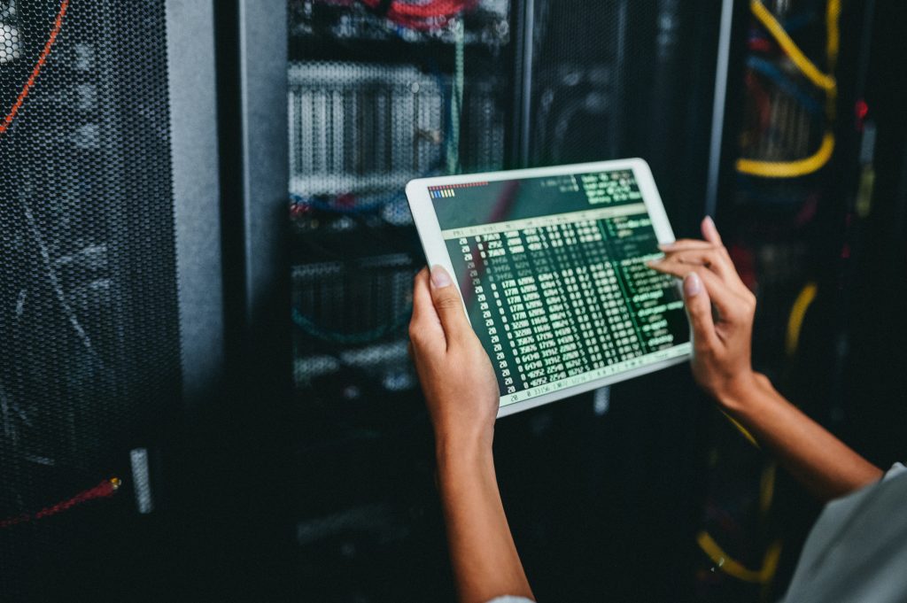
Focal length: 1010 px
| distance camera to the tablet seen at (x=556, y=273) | 851 mm. |
